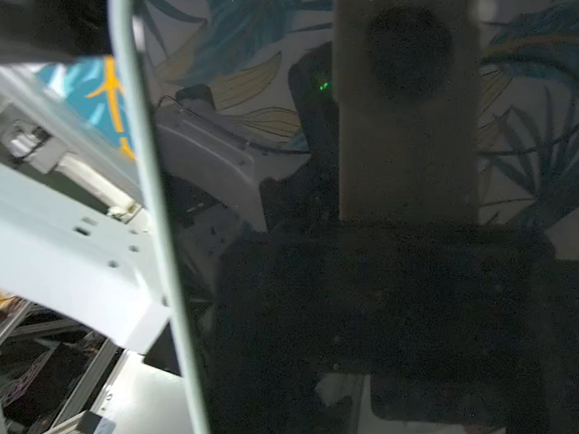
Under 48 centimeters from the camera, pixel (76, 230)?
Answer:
Yes
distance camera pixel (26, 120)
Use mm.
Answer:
840 millimeters
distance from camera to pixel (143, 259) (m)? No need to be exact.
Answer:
0.27 meters
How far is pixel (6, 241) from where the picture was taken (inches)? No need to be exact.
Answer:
10 inches
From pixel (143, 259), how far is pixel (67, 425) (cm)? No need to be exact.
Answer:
62 centimeters
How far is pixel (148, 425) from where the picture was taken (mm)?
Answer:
576 millimeters
